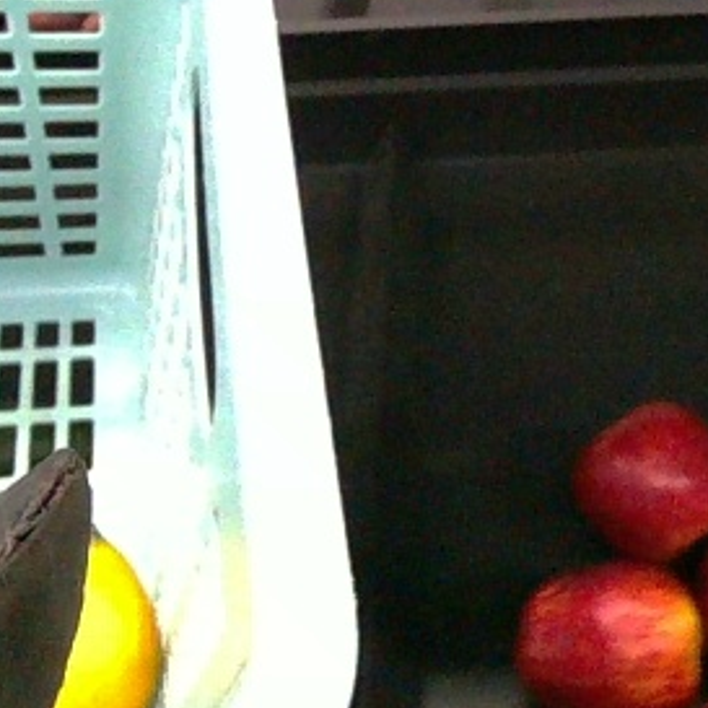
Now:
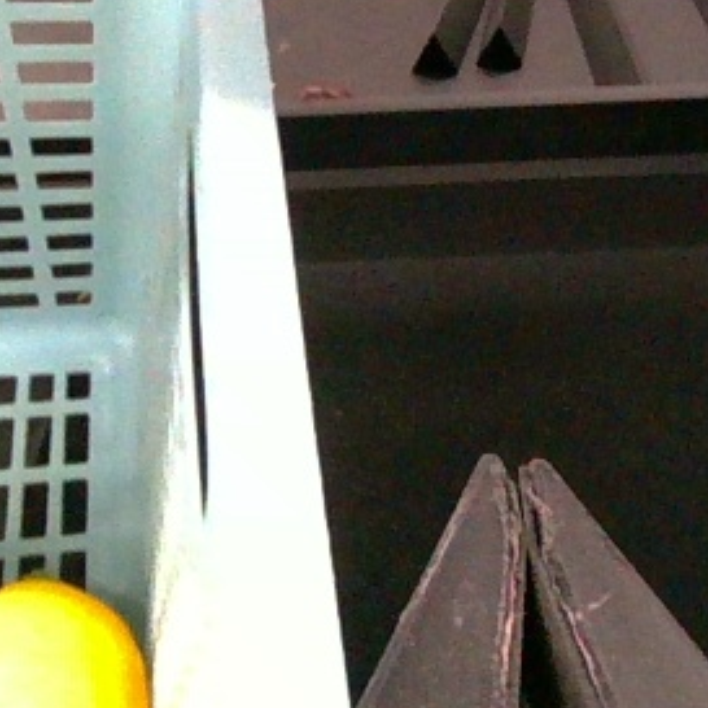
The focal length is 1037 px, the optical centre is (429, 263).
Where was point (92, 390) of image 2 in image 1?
[96, 336]
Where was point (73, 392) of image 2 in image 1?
[78, 339]
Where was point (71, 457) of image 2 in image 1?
[77, 399]
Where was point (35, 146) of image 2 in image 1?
[43, 95]
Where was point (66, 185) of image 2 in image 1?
[72, 134]
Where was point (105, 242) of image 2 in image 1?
[109, 192]
